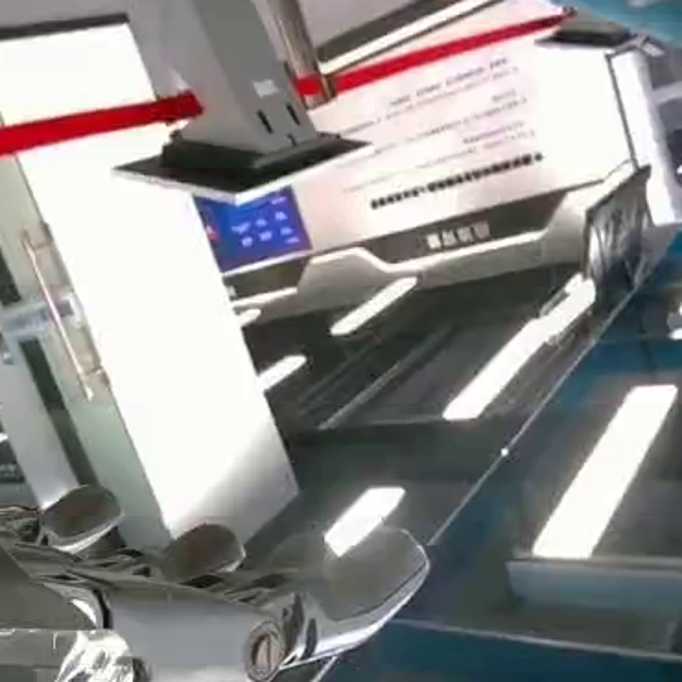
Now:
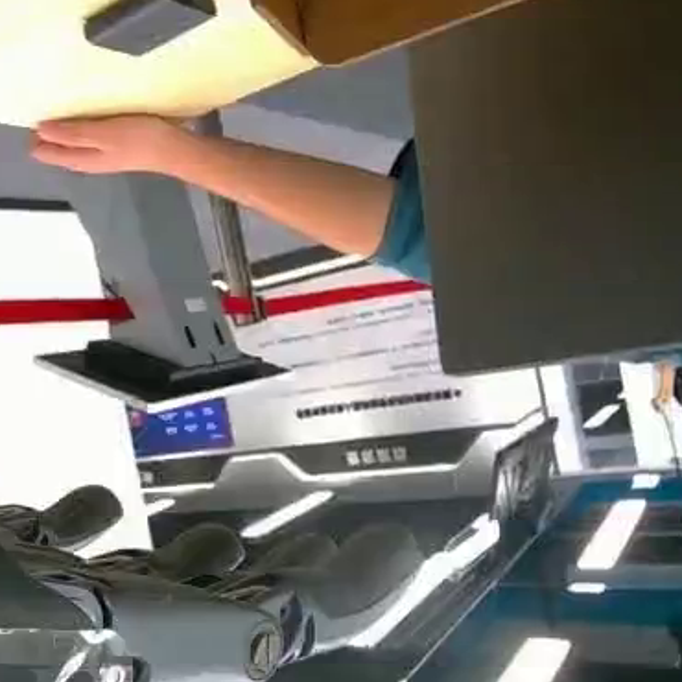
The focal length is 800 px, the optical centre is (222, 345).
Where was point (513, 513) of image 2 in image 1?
[608, 269]
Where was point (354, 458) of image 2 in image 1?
[435, 241]
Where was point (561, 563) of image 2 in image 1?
[661, 312]
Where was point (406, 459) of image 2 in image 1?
[489, 235]
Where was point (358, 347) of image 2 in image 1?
[427, 125]
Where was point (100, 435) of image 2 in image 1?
[181, 252]
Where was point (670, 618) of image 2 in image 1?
out of view
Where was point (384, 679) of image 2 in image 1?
[489, 446]
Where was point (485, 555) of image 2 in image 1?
[582, 316]
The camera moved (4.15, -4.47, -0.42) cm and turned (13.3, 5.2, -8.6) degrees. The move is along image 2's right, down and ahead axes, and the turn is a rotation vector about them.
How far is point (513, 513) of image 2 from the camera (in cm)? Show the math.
In image 1: (608, 269)
Lens distortion: small
Without the rotation = (608, 269) rotated by (-13.3, -5.2, 8.6) degrees = (519, 506)
Parallax in y = 506 - 513 = -7 px, too small to triangulate
Estimated depth ≈ 507.7 cm
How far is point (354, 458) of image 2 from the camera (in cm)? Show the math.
In image 1: (435, 241)
Lens distortion: small
Without the rotation = (435, 241) rotated by (-13.3, -5.2, 8.6) degrees = (358, 454)
Parallax in x = 358 - 354 = 4 px, too small to triangulate
Estimated depth ≈ 694.1 cm
